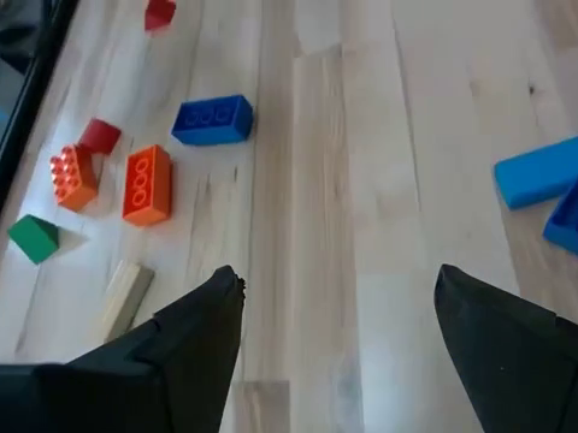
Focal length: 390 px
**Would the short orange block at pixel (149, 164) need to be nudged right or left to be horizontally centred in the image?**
right

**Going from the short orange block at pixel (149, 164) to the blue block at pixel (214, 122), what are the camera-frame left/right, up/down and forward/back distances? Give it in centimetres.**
right: 5.8 / up: 3.3 / back: 1.1

